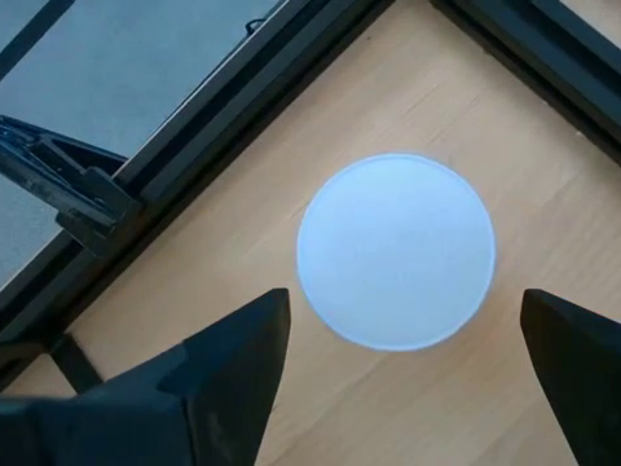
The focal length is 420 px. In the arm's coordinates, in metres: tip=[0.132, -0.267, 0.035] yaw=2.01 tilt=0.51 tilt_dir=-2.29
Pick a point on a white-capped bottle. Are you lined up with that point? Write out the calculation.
White-capped bottle: pixel (396, 251)
Spot straight below the gripper: (413, 301)
Offset right in the picture ≈ -0.001 m
Offset up in the picture ≈ 0.013 m
Picture right, in the arm's axes = (cos(yaw), sin(yaw)) = (cos(2.01), sin(2.01)) = (-0.425, 0.905)
Picture up, in the arm's axes = (-sin(yaw), cos(yaw)) = (-0.905, -0.425)
Move = offset right × picture right + offset up × picture up = -0.001 × (-0.425, 0.905) + 0.013 × (-0.905, -0.425) = (-0.011, -0.006) m
Target = tip + move = (0.132, -0.267) + (-0.011, -0.006) = (0.121, -0.273) m
Distance to move = √((-0.011)² + (-0.006)²) = 0.013 m
Lined up (within 0.02 m)? 0.013 < 0.02, so yes
